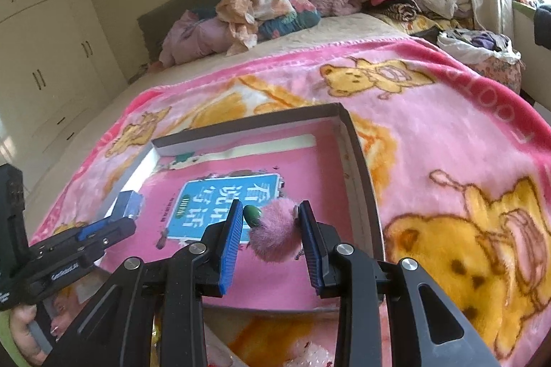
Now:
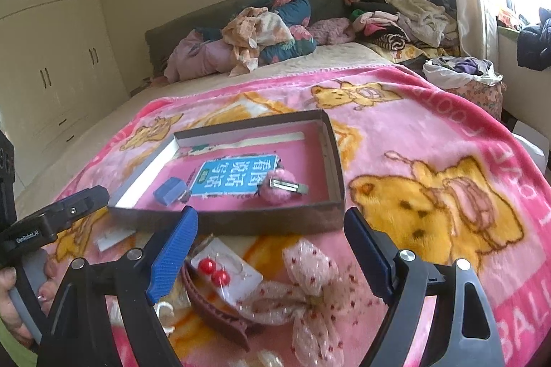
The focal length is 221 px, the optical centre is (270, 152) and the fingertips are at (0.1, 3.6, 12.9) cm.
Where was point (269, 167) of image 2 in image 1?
[268, 197]
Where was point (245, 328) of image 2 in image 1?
out of view
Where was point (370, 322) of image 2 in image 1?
out of view
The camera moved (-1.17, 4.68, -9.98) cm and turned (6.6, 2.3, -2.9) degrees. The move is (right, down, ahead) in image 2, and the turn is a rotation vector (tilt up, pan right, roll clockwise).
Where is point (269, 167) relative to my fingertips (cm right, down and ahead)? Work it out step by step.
In image 1: (268, 197)
Lens distortion: small
With the camera's turn undone = (268, 197) rotated by (-6.6, -2.3, 2.9) degrees = (256, 224)
Disparity in y = 224 - 167 = 57 px
Pixels from centre = 224 - 152 = 72 px
Depth = (focal length × move down - pixels from centre × move ahead) / disparity = (221 × 4.68 - 72 × (-9.98)) / 57 = (1034.28 - (-718.56)) / 57 = 1752.84 / 57 = 30.8 cm
Right of the camera = (x - centre x) × depth / focal length = (269 - 270) × 30.8 / 221 = -0.1 cm
Down from the camera = (y - centre y) × depth / focal length = (167 - 152) × 30.8 / 221 = 2.1 cm
Offset = (right, down, depth) - fingertips = (-0.1, 2.1, 30.8) - (0.1, 3.6, 12.9) = (-0.2, -1.5, 17.9) cm
If I closed now, would that point be between the fingertips? no
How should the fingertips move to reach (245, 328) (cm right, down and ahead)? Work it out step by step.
In image 1: out of view, so can't triangulate
Depth by eye ≈ 12.1 cm
Right of the camera ≈ -1.8 cm
Down from the camera ≈ 12.8 cm
Offset = (right, down, depth) - fingertips = (-1.8, 12.8, 12.1) - (0.1, 3.6, 12.9) = (-1.9, 9.2, -0.8) cm
If I closed now, would that point be between the fingertips? no
